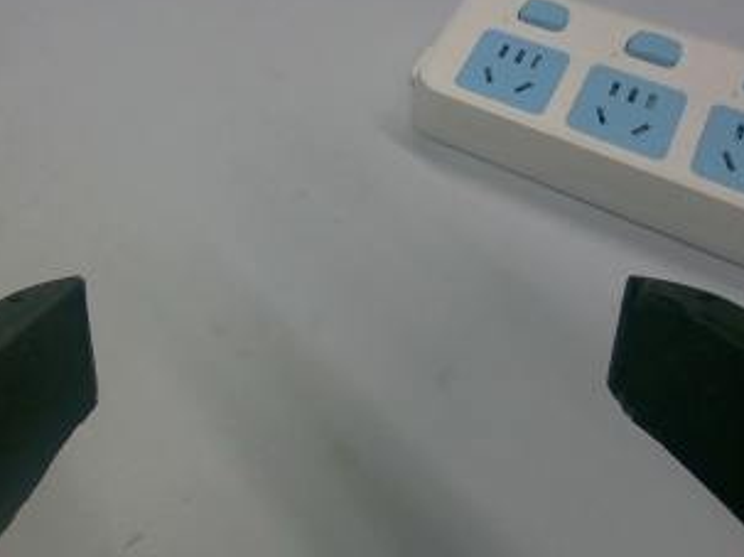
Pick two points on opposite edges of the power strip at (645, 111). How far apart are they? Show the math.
True size ≈ 7.5 cm
Edge pixels: (607, 210), (677, 31)
Apparent size = √((677 − 607)² + (210 − 31)²) = 192 px
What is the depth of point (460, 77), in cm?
20.0
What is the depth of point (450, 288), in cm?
19.3
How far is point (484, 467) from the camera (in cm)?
16.6
